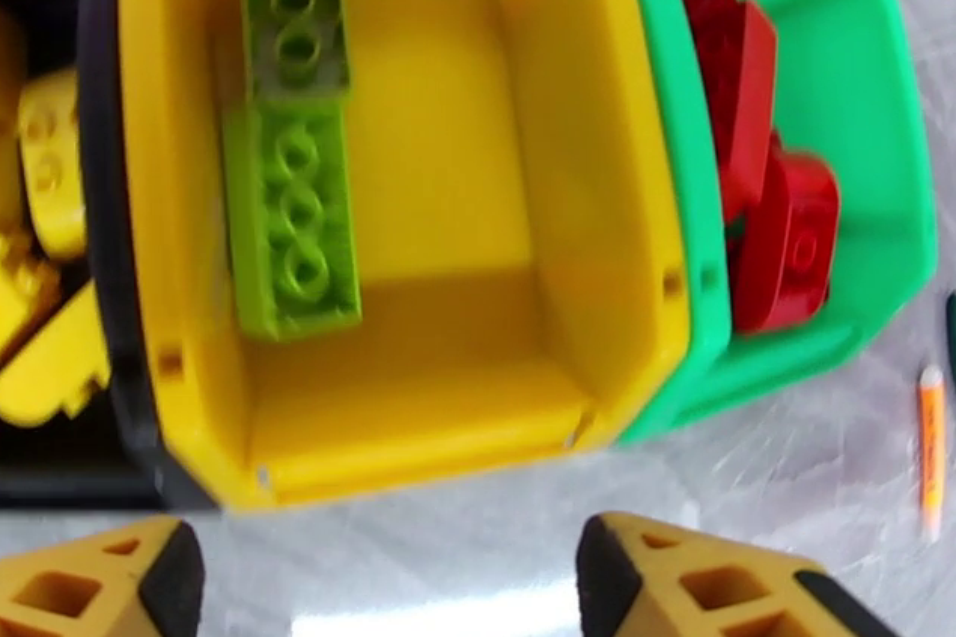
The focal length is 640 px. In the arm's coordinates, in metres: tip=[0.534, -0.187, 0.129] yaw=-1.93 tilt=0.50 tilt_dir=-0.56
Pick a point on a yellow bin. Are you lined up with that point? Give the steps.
Yellow bin: at (441, 395)
Spot straight below the gripper: (363, 400)
Offset right in the picture ≈ 0.024 m
Offset up in the picture ≈ 0.001 m
Picture right, in the arm's axes = (cos(yaw), sin(yaw)) = (cos(-1.93), sin(-1.93)) = (-0.352, -0.936)
Picture up, in the arm's axes = (-sin(yaw), cos(yaw)) = (0.936, -0.352)
Move = offset right × picture right + offset up × picture up = 0.024 × (-0.352, -0.936) + 0.001 × (0.936, -0.352) = (-0.008, -0.023) m
New position = tip + move = (0.534, -0.187) + (-0.008, -0.023) = (0.526, -0.210) m
Length of the move = √((-0.008)² + (-0.023)²) = 0.024 m
Lined up (within 0.02 m)? 0.024 ≥ 0.02, so no
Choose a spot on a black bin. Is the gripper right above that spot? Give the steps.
Black bin: at (122, 365)
Spot straight below the gripper: (363, 400)
Offset right in the picture ≈ -0.055 m
Offset up in the picture ≈ 0.021 m
Picture right, in the arm's axes = (cos(yaw), sin(yaw)) = (cos(-1.93), sin(-1.93)) = (-0.352, -0.936)
Picture up, in the arm's axes = (-sin(yaw), cos(yaw)) = (0.936, -0.352)
Move = offset right × picture right + offset up × picture up = -0.055 × (-0.352, -0.936) + 0.021 × (0.936, -0.352) = (0.039, 0.044) m
New position = tip + move = (0.534, -0.187) + (0.039, 0.044) = (0.573, -0.143) m
Length of the move = √(0.039² + 0.044²) = 0.059 m
Lined up (within 0.02 m)? 0.059 ≥ 0.02, so no
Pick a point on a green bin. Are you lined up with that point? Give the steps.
Green bin: at (885, 142)
Spot straight below the gripper: (363, 400)
Offset right in the picture ≈ 0.178 m
Offset up in the picture ≈ 0.083 m
Picture right, in the arm's axes = (cos(yaw), sin(yaw)) = (cos(-1.93), sin(-1.93)) = (-0.352, -0.936)
Picture up, in the arm's axes = (-sin(yaw), cos(yaw)) = (0.936, -0.352)
Move = offset right × picture right + offset up × picture up = 0.178 × (-0.352, -0.936) + 0.083 × (0.936, -0.352) = (0.015, -0.196) m
New position = tip + move = (0.534, -0.187) + (0.015, -0.196) = (0.549, -0.383) m
Length of the move = √(0.015² + (-0.196)²) = 0.197 m
Lined up (within 0.02 m)? 0.197 ≥ 0.02, so no
